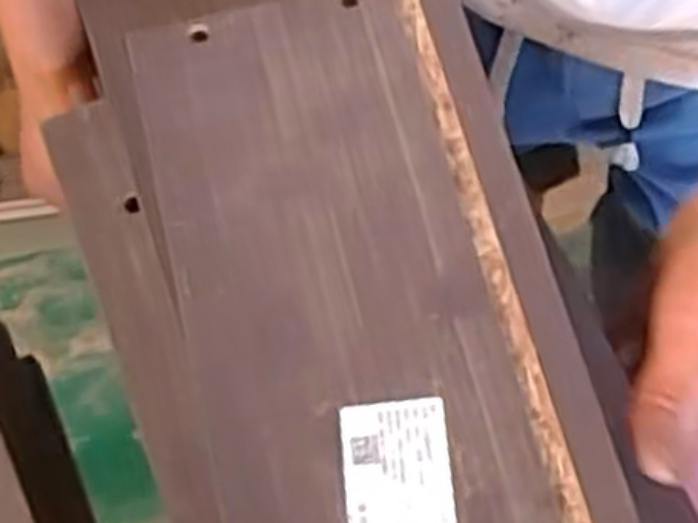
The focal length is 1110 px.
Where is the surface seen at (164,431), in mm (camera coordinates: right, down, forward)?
(-81, 77, 513)

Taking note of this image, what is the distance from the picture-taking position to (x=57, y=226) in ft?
5.024

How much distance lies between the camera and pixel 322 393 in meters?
0.437

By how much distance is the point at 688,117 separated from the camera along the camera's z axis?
2.104 feet

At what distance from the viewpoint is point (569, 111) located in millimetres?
699

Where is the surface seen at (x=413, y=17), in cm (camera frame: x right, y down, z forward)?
(3.1, -11.1, 50.3)

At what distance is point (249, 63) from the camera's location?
1.646 feet

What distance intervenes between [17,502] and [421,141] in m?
0.261

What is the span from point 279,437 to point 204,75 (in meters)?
0.171

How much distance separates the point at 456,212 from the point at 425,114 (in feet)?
0.162

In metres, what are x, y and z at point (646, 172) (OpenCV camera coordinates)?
(0.193, -0.057, 0.696)

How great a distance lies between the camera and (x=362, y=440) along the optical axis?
1.402 feet

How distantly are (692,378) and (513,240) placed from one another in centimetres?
9.2

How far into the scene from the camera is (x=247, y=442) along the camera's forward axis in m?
0.431

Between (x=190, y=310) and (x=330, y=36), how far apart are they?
140 mm

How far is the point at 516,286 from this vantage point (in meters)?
0.446

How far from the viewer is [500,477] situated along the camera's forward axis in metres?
0.414
